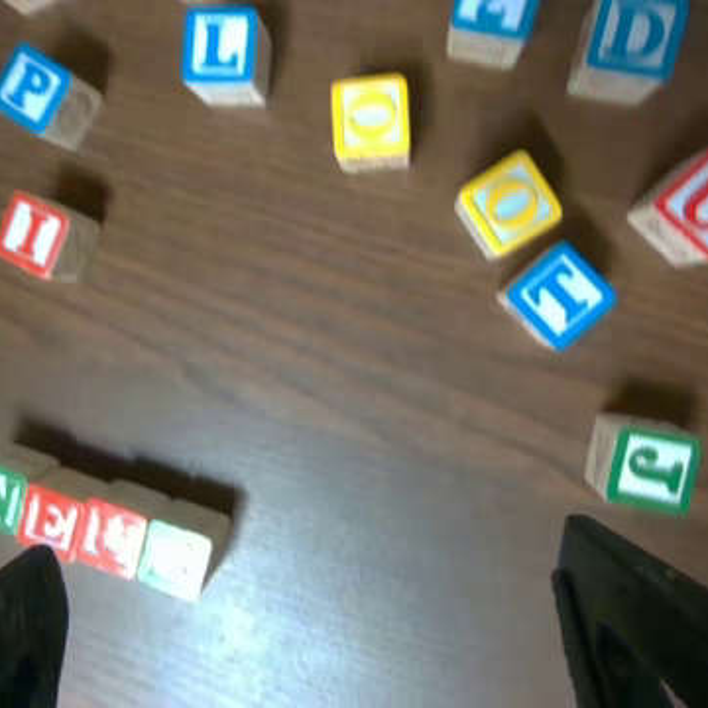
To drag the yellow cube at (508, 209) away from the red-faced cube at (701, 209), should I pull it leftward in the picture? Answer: yes
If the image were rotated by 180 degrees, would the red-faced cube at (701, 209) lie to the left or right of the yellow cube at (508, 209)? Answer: left
